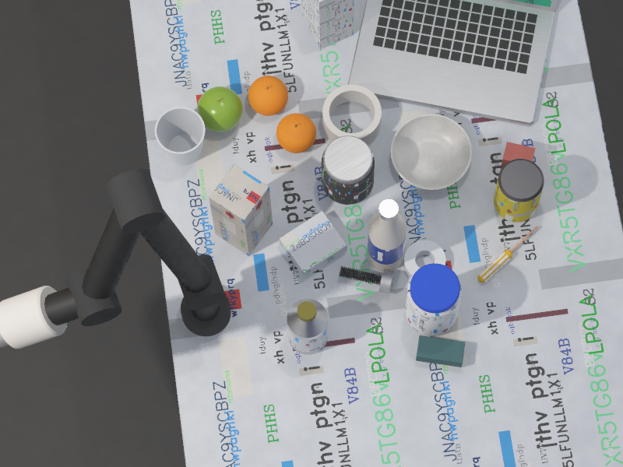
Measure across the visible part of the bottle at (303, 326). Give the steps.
True span ≈ 6.3 cm
Edges: (287, 326), (327, 326)
Apparent span = 327 - 287 = 40 px
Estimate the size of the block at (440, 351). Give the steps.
True span ≈ 7.4 cm
Edges: (417, 348), (462, 354)
Apparent span = sqrt((462 - 417)^2 + (354 - 348)^2) = 45 px
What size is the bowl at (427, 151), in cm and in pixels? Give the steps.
True span ≈ 13.3 cm
Edges: (391, 151), (471, 151)
Apparent span = 471 - 391 = 80 px
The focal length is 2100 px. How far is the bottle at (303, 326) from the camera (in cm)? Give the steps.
Depth = focal length * true span / apparent span = 2100 * 6.3 / 40 = 330.8 cm
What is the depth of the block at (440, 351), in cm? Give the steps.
Depth = focal length * true span / apparent span = 2100 * 7.4 / 45 = 345.3 cm
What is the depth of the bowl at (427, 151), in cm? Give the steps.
Depth = focal length * true span / apparent span = 2100 * 13.3 / 80 = 349.1 cm
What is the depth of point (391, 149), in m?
3.479
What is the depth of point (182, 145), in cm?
351.6
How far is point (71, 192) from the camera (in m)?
4.256
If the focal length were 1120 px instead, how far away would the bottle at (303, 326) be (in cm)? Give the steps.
Depth = focal length * true span / apparent span = 1120 * 6.3 / 40 = 176.4 cm
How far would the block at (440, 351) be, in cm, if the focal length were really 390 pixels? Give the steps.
Depth = focal length * true span / apparent span = 390 * 7.4 / 45 = 64.1 cm
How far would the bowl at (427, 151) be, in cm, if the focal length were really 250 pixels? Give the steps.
Depth = focal length * true span / apparent span = 250 * 13.3 / 80 = 41.6 cm
